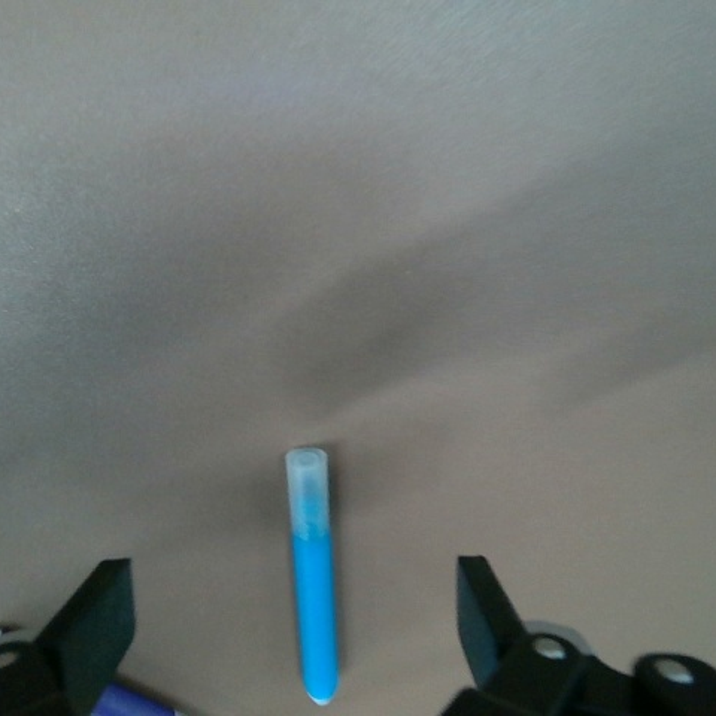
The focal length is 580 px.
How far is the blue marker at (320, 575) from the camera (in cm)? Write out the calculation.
Real size ~ 1.7 cm
Edges: (295, 577), (335, 574)
Size in pixels = sqrt((335 - 295)**2 + (577 - 574)**2) = 40 px
Depth = focal length * real size / size in pixels = 580 * 1.7 / 40 = 24.6 cm
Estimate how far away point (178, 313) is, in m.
0.204
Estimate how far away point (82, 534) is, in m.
0.244
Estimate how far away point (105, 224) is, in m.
0.191
